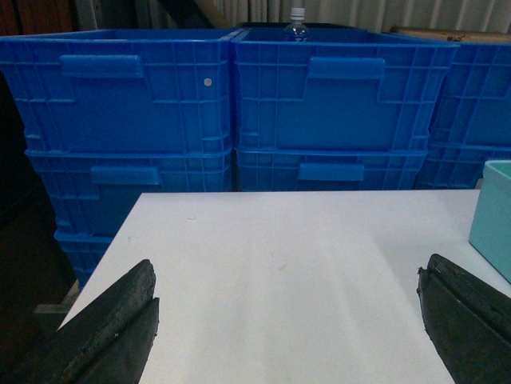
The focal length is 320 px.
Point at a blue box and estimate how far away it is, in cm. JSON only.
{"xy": [348, 90], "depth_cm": 46.7}
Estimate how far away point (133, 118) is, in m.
0.46
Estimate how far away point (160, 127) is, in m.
0.46
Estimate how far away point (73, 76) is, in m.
0.42
